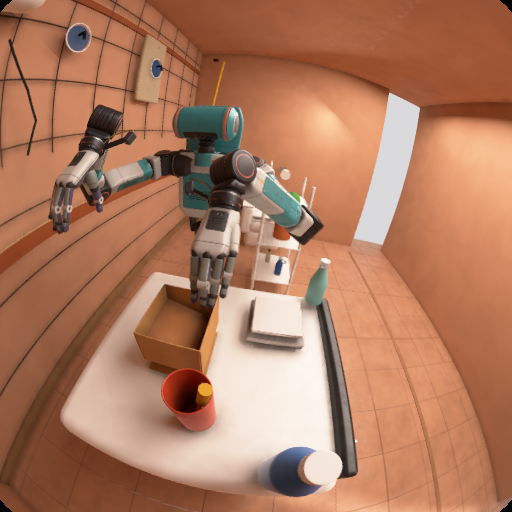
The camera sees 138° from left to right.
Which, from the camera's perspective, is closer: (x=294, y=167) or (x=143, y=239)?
(x=143, y=239)

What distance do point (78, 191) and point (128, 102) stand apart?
2.727 ft

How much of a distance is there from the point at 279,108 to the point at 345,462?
3143 millimetres

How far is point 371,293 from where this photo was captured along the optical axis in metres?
2.19

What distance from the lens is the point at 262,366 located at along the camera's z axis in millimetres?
451

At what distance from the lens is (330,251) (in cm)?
297.5

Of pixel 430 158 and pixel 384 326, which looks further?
pixel 430 158

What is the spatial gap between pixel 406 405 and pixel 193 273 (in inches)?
68.78

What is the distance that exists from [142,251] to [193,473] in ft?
7.08

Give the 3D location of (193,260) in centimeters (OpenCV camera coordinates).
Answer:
(-10.1, 0.7, 33.3)

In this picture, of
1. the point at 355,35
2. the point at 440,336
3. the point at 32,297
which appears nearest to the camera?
the point at 32,297

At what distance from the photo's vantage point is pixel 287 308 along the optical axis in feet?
1.85

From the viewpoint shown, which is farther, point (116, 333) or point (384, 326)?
point (384, 326)

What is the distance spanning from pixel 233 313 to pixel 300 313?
0.615 ft

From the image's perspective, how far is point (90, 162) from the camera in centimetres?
30.1

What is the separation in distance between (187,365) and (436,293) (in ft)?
8.79

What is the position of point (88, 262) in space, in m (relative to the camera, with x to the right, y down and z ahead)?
(-1.218, 0.047, 1.217)

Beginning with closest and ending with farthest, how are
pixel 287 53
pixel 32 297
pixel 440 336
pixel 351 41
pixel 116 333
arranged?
pixel 116 333 < pixel 32 297 < pixel 351 41 < pixel 440 336 < pixel 287 53

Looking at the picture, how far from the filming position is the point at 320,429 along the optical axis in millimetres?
319

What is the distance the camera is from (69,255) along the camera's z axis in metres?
1.01

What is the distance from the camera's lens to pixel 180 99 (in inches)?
76.96

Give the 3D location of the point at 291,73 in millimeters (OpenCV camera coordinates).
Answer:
(468, -2406, 2060)

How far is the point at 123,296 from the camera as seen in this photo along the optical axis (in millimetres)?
1634
